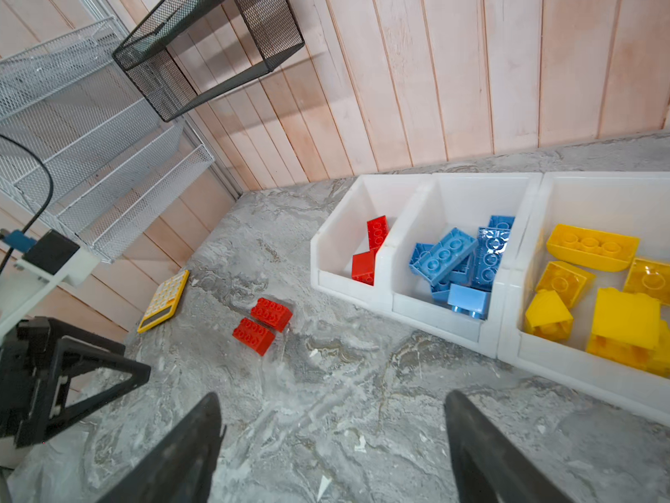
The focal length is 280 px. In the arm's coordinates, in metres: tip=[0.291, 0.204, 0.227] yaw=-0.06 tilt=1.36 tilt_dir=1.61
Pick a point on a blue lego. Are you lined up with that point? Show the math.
Blue lego: at (456, 247)
Going straight down, the gripper lands: below the image
Error right in the image ≈ 0.082 m
Error up in the image ≈ 0.189 m
Image right, in the arm's axes = (cos(yaw), sin(yaw)) = (cos(-0.06), sin(-0.06)) = (0.998, -0.060)
Image up, in the arm's axes = (-sin(yaw), cos(yaw)) = (0.060, 0.998)
Move = error right × image right + error up × image up = 0.082 × (0.998, -0.060) + 0.189 × (0.060, 0.998) = (0.093, 0.184) m
Target = tip + move = (0.291, 0.204) + (0.093, 0.184) = (0.384, 0.388) m
Distance to move = √(0.093² + 0.184²) = 0.206 m
Lined up (within 0.02 m)? 0.206 ≥ 0.02, so no
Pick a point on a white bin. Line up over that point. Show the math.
White bin: at (662, 217)
Going straight down, the gripper lands: below the image
Error right in the image ≈ 0.250 m
Error up in the image ≈ 0.164 m
Image right, in the arm's axes = (cos(yaw), sin(yaw)) = (cos(-0.06), sin(-0.06)) = (0.998, -0.060)
Image up, in the arm's axes = (-sin(yaw), cos(yaw)) = (0.060, 0.998)
Move = error right × image right + error up × image up = 0.250 × (0.998, -0.060) + 0.164 × (0.060, 0.998) = (0.259, 0.149) m
Target = tip + move = (0.291, 0.204) + (0.259, 0.149) = (0.550, 0.353) m
Distance to move = √(0.259² + 0.149²) = 0.299 m
Lined up before moving (within 0.02 m)? 0.299 ≥ 0.02, so no
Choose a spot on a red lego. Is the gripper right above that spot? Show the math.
Red lego: at (269, 311)
Going straight down, the gripper lands: below the image
Error right in the image ≈ -0.190 m
Error up in the image ≈ 0.230 m
Image right, in the arm's axes = (cos(yaw), sin(yaw)) = (cos(-0.06), sin(-0.06)) = (0.998, -0.060)
Image up, in the arm's axes = (-sin(yaw), cos(yaw)) = (0.060, 0.998)
Move = error right × image right + error up × image up = -0.190 × (0.998, -0.060) + 0.230 × (0.060, 0.998) = (-0.176, 0.241) m
Target = tip + move = (0.291, 0.204) + (-0.176, 0.241) = (0.115, 0.445) m
Distance to move = √((-0.176)² + 0.241²) = 0.298 m
Lined up (within 0.02 m)? 0.298 ≥ 0.02, so no
